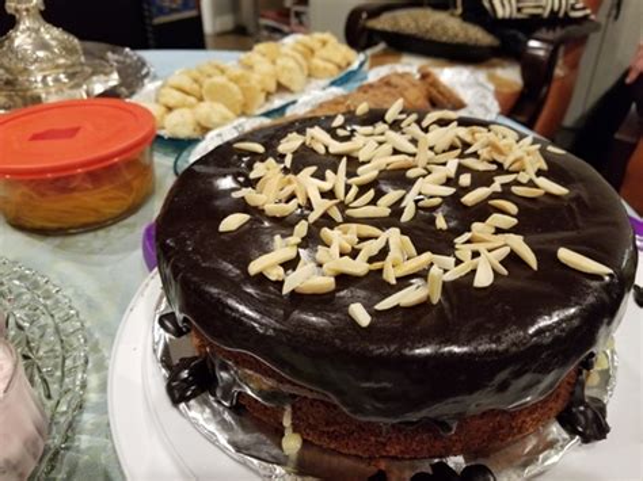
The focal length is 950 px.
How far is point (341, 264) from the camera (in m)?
0.433
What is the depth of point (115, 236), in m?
0.628
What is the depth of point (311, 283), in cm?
42.3
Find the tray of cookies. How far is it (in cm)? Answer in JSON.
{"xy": [247, 84], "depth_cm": 81.2}
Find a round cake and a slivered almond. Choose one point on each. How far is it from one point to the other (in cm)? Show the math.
Round cake: pixel (396, 278), depth ≈ 43.3 cm
Slivered almond: pixel (582, 262), depth ≈ 43.6 cm
Difference across the image ≈ 8.6 cm
Depth difference = 43.6 − 43.3 = 0.3 cm
Total distance = √(difference across the image² + depth difference²) = √(8.6² + 0.3²) = 8.6 cm
